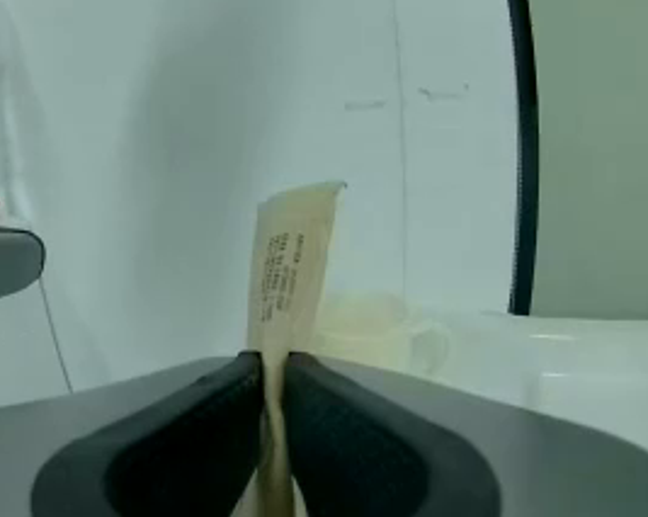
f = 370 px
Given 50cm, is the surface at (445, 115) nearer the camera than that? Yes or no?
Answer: yes
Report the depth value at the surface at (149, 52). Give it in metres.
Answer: 0.398
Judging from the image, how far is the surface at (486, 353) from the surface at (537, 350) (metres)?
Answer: 0.042
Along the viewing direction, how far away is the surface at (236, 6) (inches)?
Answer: 12.8
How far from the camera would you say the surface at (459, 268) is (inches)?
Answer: 12.6
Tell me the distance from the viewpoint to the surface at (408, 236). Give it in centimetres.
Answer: 33.2
